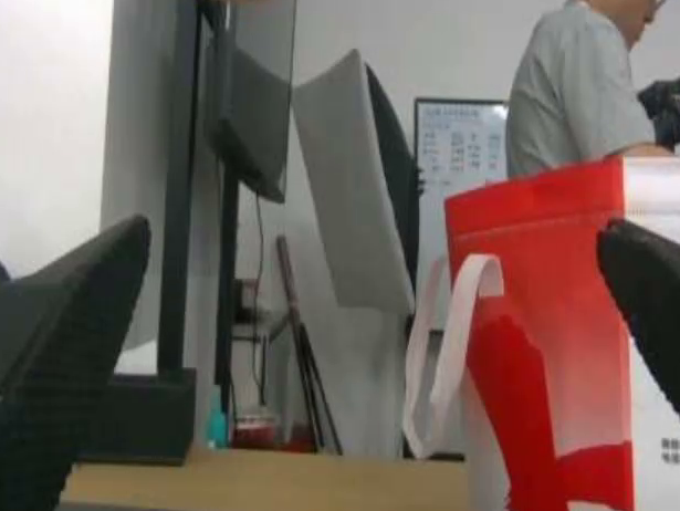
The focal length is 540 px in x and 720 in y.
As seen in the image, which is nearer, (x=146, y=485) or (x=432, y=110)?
(x=146, y=485)

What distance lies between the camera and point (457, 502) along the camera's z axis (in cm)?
74.6

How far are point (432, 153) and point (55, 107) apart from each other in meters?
2.17

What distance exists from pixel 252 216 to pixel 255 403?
3.983 ft

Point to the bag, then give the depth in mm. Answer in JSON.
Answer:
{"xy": [614, 356], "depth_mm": 321}

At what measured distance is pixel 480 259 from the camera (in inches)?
14.66

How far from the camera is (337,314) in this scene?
3202 mm

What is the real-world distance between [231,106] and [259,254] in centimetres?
221.7

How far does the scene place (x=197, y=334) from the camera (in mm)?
1484

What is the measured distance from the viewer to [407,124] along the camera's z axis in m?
3.20

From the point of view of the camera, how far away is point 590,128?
1059 millimetres

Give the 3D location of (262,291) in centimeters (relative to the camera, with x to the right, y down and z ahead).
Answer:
(-44.0, 15.5, 308.5)

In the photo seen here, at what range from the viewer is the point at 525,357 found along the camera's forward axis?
14.13 inches

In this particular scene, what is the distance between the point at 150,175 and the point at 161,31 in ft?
0.78

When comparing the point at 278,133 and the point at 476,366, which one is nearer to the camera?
the point at 476,366

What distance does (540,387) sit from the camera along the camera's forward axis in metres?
0.35

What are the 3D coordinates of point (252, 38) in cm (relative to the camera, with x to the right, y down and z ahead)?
(-16.4, -31.0, 100.5)

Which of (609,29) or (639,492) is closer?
(639,492)
